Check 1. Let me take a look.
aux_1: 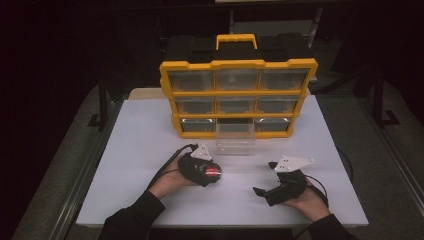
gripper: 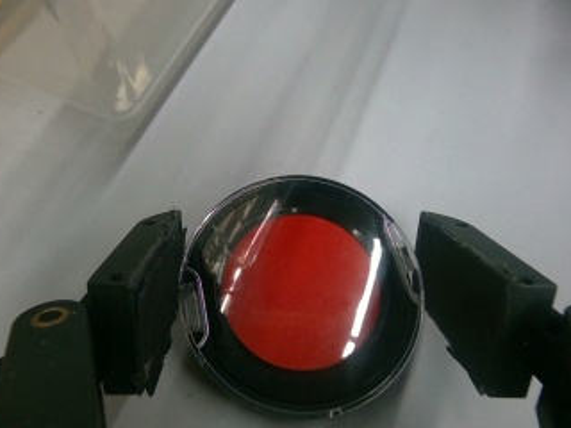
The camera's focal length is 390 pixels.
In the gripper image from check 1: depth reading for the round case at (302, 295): 8.6 cm.
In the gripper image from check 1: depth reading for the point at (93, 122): 13.0 cm.
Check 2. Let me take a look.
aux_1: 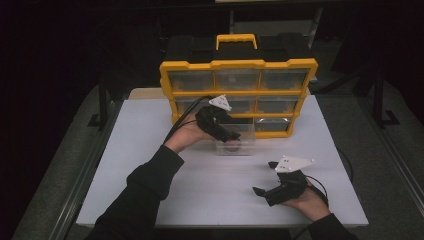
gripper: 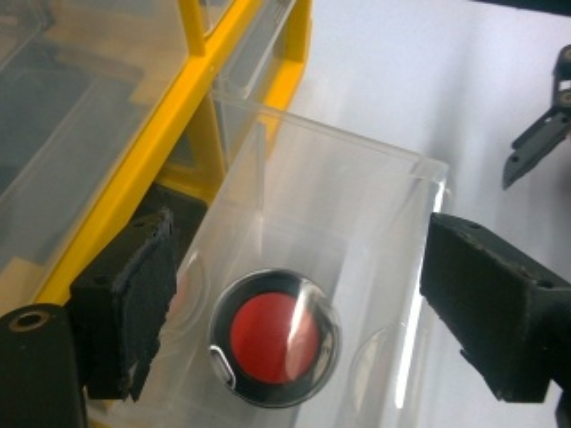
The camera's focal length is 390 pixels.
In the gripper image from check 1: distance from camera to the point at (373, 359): 8.1 cm.
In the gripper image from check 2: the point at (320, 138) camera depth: 15.3 cm.
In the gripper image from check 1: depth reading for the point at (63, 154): 12.4 cm.
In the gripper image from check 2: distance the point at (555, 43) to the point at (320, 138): 30.0 cm.
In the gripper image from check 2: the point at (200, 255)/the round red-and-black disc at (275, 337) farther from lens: The round red-and-black disc at (275, 337).
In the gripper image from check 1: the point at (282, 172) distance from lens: 12.7 cm.
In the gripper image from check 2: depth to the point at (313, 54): 32.2 cm.
